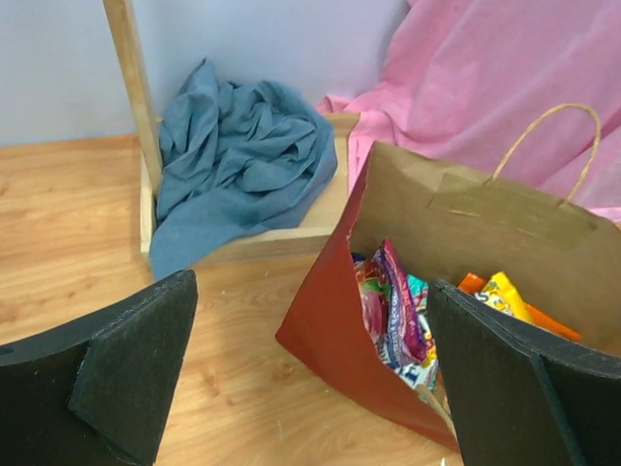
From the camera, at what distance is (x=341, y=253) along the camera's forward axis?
11.51 inches

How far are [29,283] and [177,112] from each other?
0.931ft

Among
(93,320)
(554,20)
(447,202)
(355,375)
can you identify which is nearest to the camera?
(93,320)

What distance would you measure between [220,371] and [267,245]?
0.169m

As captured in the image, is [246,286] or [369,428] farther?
[246,286]

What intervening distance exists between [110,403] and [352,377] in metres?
0.278

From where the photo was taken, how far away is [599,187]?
0.416 meters

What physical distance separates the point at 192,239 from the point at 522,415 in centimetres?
44.8

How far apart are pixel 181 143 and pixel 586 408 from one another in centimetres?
51.9

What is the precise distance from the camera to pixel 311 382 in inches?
19.12

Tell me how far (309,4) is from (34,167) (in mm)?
465

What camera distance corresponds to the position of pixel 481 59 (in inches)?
20.93

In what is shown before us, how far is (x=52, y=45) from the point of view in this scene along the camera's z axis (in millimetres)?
494

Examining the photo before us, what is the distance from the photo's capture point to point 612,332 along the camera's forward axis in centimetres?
38.2

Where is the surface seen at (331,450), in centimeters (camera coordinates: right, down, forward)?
(2.4, 25.0, 45.1)

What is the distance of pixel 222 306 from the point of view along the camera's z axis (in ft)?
1.700

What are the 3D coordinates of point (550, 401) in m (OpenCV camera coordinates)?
(0.044, 0.031, 0.071)

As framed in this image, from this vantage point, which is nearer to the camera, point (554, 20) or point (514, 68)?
point (554, 20)

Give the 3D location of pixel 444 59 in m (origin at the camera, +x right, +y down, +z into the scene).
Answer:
(0.195, -0.253, 0.572)

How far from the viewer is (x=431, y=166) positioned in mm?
364

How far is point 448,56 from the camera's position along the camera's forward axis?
56.7 cm

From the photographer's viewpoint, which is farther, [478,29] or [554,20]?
[478,29]

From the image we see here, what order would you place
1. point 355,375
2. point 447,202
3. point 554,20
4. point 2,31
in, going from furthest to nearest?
point 2,31
point 554,20
point 447,202
point 355,375
